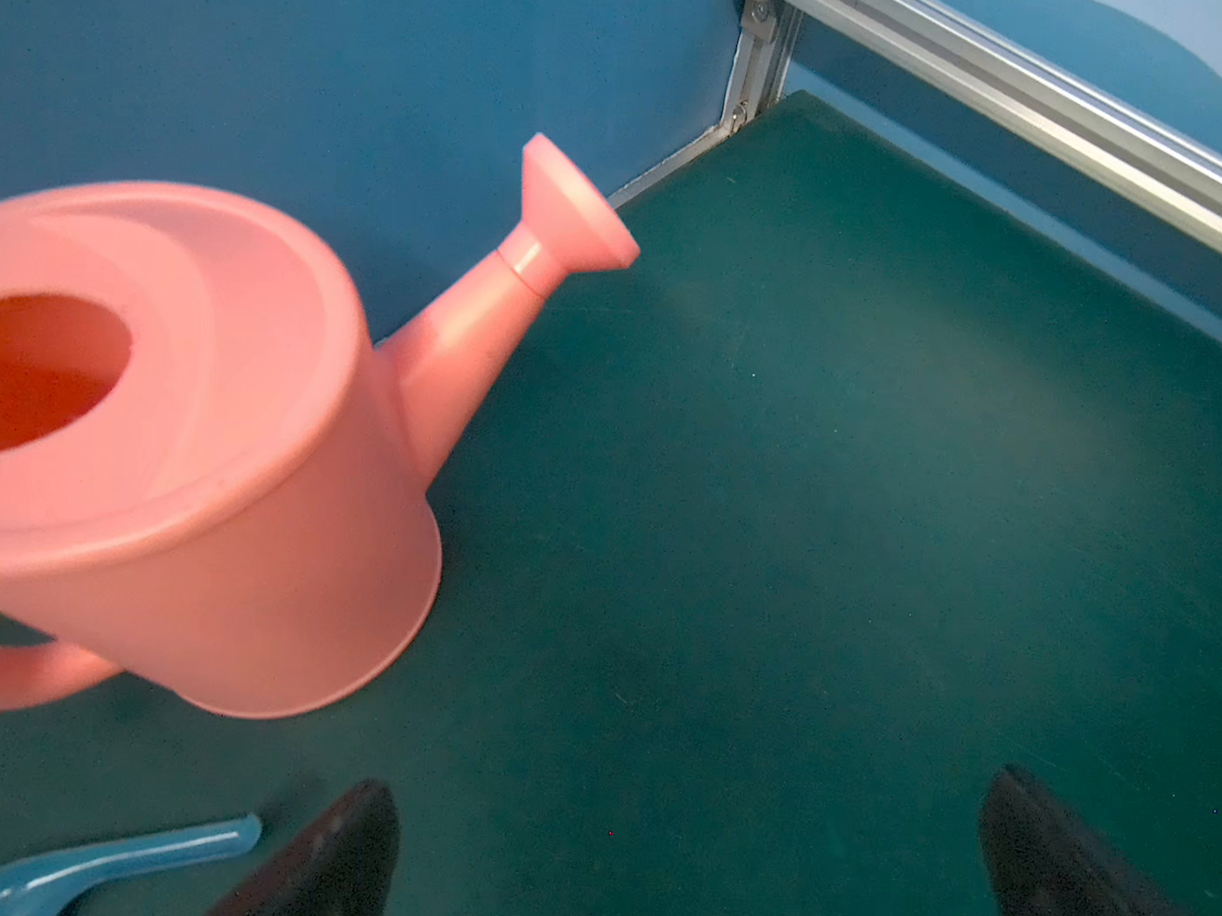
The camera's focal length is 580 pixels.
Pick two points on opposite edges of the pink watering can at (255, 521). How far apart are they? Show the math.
Physical span: about 14.1 cm
Opposite edges: (220, 192), (277, 716)
Span in the image = sqrt((277 - 220)^2 + (716 - 192)^2) = 527 px
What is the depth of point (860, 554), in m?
0.259
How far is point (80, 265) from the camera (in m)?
0.119
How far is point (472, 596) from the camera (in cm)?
22.0
